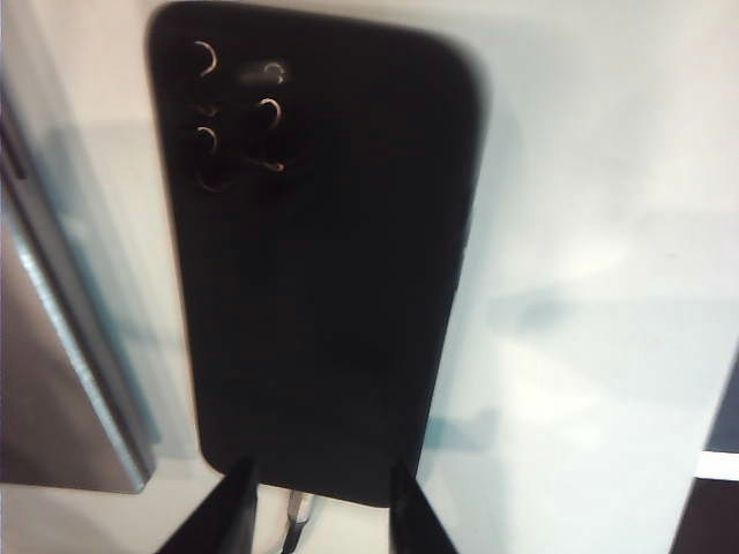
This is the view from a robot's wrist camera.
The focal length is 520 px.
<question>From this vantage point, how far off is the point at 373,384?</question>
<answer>16.8 centimeters</answer>
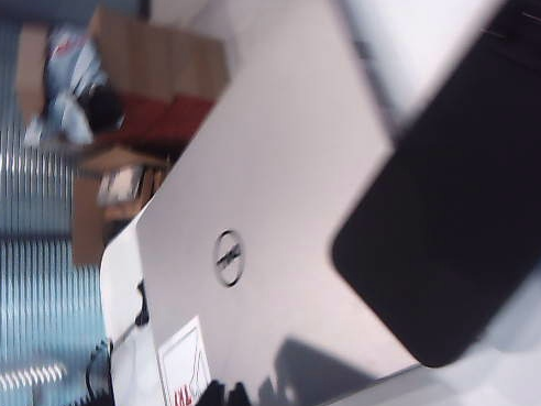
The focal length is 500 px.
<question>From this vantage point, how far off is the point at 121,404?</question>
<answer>59.9 centimeters</answer>
